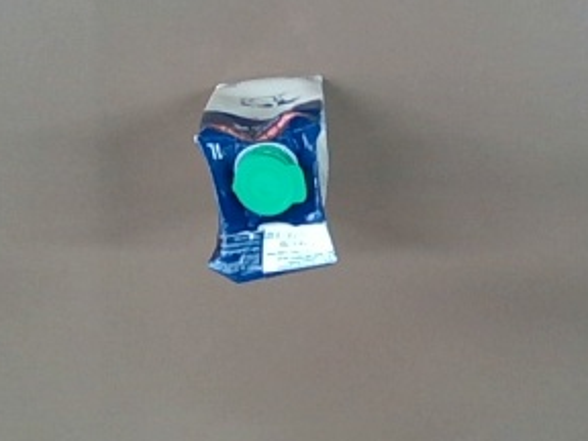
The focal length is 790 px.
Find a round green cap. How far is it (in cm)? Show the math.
Position in the image: (268, 184)
Edge pixels: (233, 179), (305, 179)
Apparent size = 305 − 233 = 72 px
Real size ≈ 3.4 cm
Distance from the camera = focal length × real size ÷ apparent size = 790 × 3.4 ÷ 72 = 37.3 cm
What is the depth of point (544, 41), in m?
0.548
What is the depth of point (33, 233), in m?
0.577
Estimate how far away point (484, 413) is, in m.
0.625
